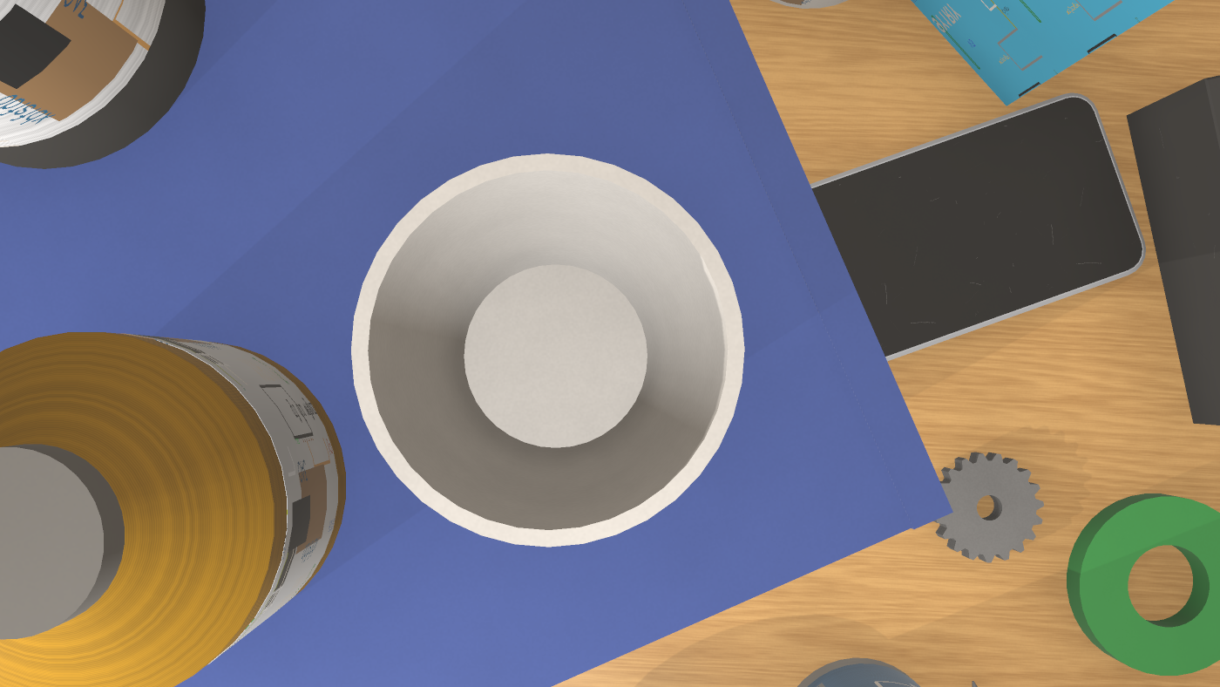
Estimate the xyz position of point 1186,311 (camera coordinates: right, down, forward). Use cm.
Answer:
(22.4, -1.2, 70.7)

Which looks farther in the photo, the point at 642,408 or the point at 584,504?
the point at 642,408

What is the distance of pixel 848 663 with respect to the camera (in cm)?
71.2

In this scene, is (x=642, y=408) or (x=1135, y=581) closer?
(x=642, y=408)

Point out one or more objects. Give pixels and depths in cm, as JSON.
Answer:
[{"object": "cup", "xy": [547, 350], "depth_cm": 42.7}, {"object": "phone", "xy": [983, 223], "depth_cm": 71.9}]

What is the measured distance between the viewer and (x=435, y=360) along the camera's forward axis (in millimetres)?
388

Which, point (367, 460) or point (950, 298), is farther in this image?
point (950, 298)

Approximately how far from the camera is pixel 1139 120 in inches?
28.13

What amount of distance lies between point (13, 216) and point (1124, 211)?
1.484ft

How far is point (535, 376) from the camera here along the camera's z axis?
1.399 ft

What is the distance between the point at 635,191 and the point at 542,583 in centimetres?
13.6

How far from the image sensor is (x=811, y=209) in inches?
17.00

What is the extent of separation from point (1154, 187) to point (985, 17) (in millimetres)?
106

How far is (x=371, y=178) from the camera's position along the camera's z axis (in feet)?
1.413

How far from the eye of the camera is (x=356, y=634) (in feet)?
1.407

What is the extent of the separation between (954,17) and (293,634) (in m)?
0.391

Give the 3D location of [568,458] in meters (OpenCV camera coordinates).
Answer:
(-0.009, 0.026, 0.408)

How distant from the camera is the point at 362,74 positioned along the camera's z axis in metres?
0.431
